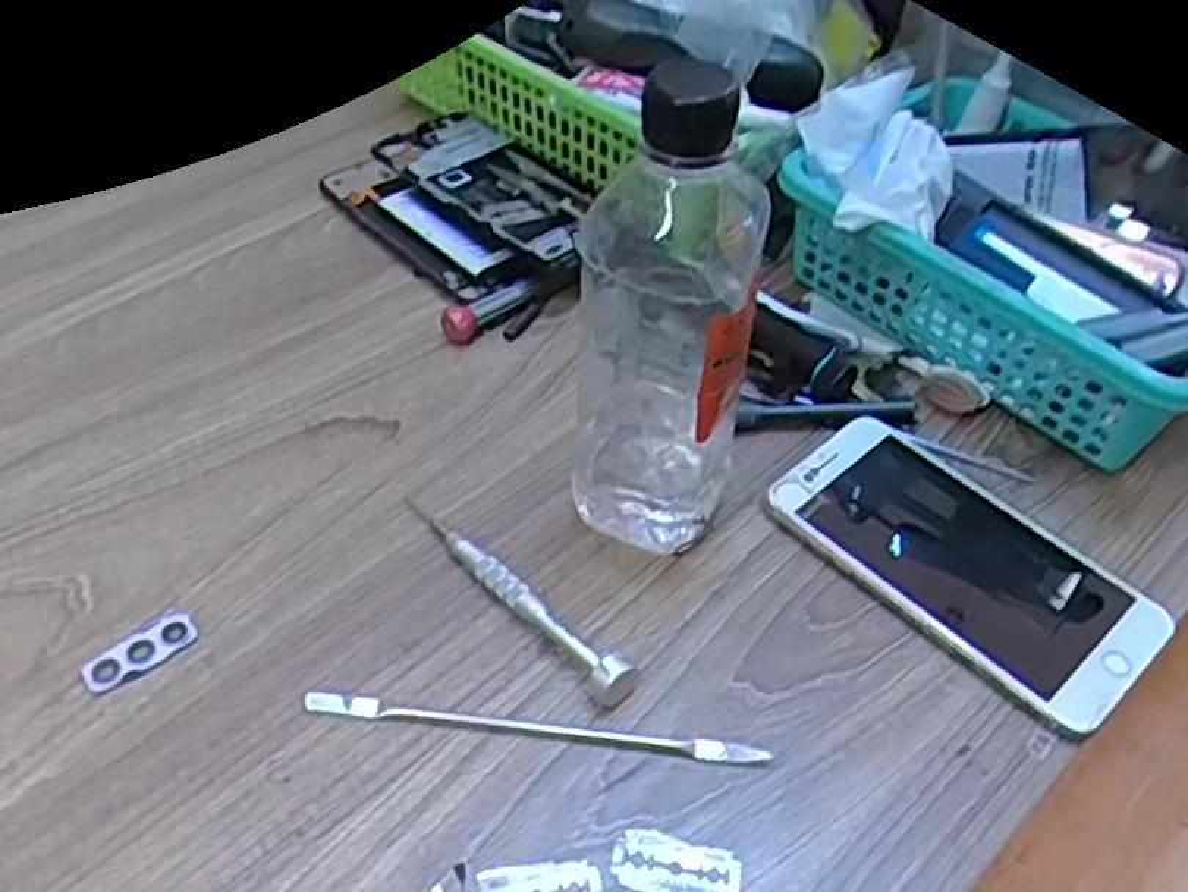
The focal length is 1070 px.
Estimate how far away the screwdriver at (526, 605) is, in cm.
42.6
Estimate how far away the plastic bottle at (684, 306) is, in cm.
40.1
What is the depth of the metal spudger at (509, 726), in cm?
38.9
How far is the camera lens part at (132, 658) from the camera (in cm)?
40.7
